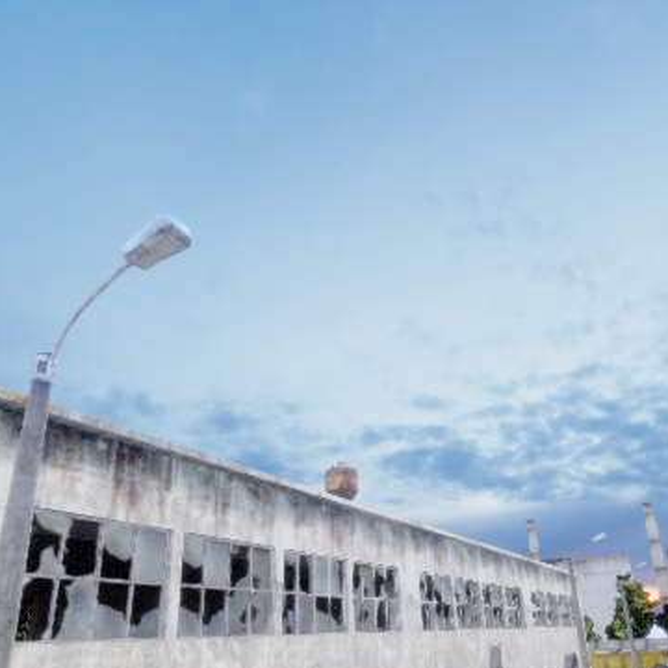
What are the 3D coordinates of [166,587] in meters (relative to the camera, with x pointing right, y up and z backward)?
(-4.09, -6.38, -14.60)

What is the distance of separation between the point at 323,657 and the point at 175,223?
1581cm

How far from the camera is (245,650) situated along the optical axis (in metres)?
15.8

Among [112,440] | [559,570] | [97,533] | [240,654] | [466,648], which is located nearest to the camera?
[112,440]

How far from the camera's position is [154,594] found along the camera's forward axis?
32043mm

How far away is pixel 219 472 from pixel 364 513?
785 centimetres

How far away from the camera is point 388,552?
2381 cm

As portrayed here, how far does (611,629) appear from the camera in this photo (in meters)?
69.0

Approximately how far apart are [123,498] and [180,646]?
394 cm

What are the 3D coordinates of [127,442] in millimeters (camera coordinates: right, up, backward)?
(-4899, -2781, -14890)

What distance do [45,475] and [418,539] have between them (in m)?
17.9

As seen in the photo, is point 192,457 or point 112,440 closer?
point 112,440

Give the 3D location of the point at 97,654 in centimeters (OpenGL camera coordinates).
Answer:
(-497, -690, -1252)

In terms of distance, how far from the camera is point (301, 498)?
65.6 ft

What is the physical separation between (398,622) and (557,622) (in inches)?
1097

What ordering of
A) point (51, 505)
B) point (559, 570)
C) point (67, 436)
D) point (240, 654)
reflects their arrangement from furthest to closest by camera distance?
point (559, 570) → point (240, 654) → point (67, 436) → point (51, 505)

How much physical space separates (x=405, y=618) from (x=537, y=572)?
73.8 ft

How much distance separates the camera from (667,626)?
65.4 metres

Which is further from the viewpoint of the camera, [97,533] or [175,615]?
[97,533]

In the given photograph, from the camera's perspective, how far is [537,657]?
36099 mm

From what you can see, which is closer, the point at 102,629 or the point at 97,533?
the point at 97,533

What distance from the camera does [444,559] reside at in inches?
1109

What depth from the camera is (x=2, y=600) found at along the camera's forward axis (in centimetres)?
716
